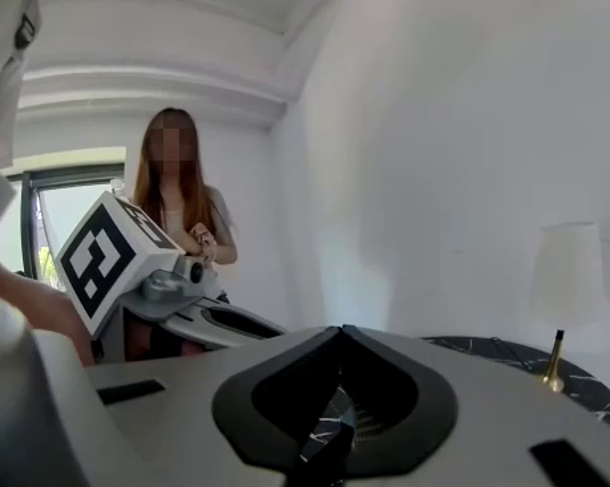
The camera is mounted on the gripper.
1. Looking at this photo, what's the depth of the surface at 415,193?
The surface at 415,193 has a depth from the camera of 61.2 centimeters.
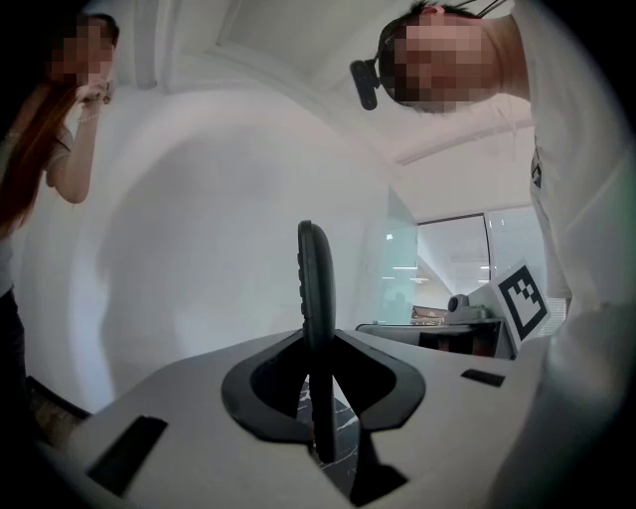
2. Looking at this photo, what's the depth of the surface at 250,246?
The surface at 250,246 has a depth from the camera of 69.1 centimeters.
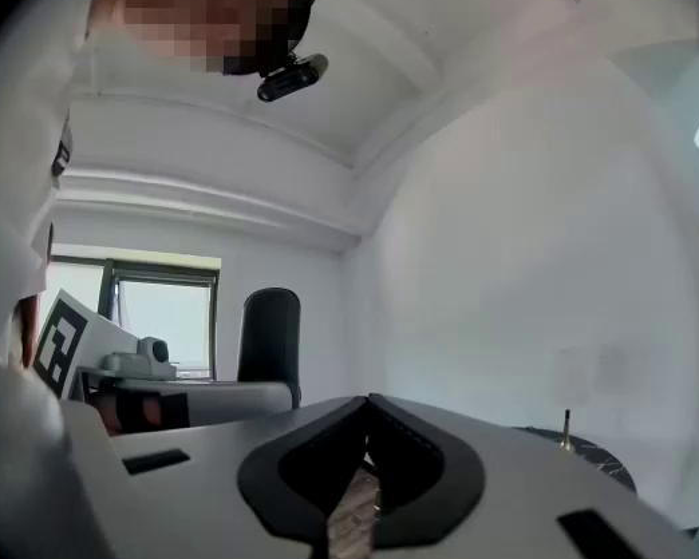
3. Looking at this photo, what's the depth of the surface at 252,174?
The surface at 252,174 has a depth from the camera of 160.7 centimeters.
